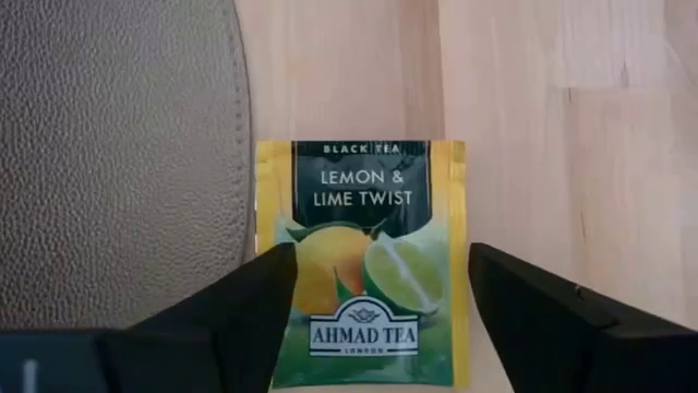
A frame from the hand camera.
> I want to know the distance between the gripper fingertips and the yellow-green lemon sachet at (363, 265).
0.4 inches
